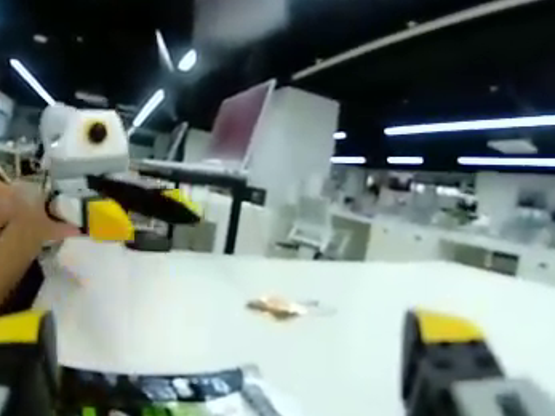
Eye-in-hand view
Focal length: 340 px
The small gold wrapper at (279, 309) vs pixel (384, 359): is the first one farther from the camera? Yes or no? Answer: Yes.
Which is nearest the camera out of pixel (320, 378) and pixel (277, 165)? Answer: pixel (320, 378)
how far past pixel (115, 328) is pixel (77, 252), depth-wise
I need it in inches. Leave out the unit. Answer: 7.6
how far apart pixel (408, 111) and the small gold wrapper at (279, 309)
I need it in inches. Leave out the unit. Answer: 200.8
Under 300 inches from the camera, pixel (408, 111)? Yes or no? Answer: Yes.
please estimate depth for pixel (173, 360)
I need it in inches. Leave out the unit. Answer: 10.0
